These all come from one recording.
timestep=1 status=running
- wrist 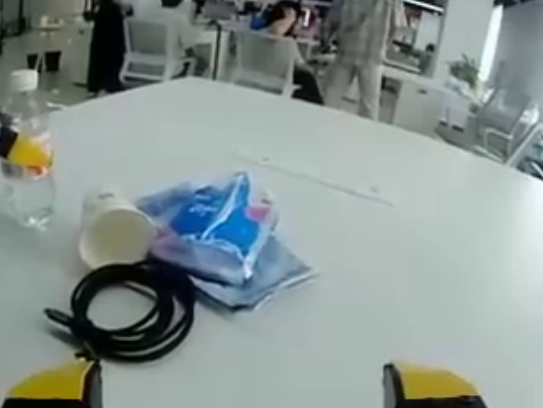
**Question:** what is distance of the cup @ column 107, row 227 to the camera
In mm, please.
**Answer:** 332 mm

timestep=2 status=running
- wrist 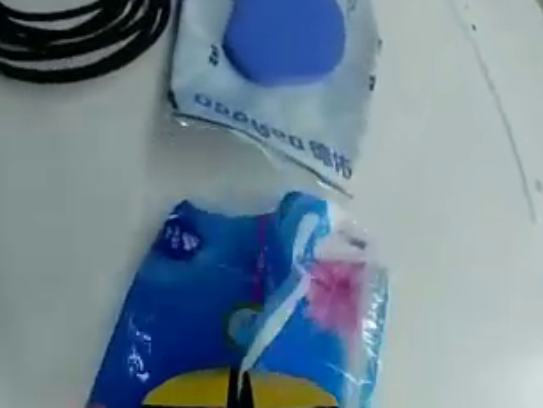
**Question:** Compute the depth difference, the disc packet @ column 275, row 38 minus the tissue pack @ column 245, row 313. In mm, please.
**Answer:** 73 mm

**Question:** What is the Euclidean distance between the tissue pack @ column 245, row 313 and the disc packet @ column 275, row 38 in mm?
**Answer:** 150 mm

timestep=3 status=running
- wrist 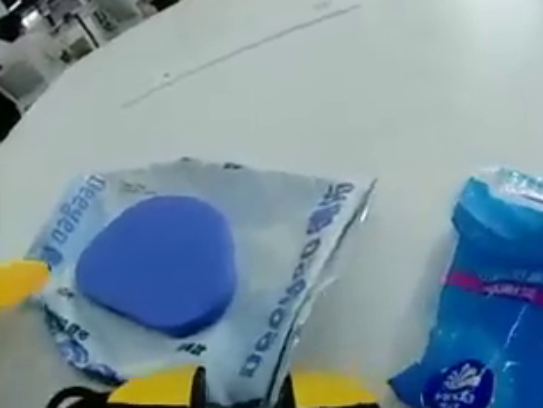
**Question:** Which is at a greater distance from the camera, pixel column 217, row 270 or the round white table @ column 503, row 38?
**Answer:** The round white table @ column 503, row 38

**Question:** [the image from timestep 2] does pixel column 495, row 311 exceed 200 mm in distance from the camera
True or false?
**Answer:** True

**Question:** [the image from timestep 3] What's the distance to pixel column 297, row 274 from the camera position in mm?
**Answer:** 134 mm

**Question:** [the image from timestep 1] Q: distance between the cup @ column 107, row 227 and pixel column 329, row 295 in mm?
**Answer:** 229 mm

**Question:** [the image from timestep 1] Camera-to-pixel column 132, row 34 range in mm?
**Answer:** 2810 mm

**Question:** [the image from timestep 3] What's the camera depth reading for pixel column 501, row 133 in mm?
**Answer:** 158 mm

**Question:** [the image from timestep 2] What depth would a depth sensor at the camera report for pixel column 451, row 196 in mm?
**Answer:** 257 mm

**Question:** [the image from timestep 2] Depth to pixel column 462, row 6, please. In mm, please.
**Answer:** 377 mm

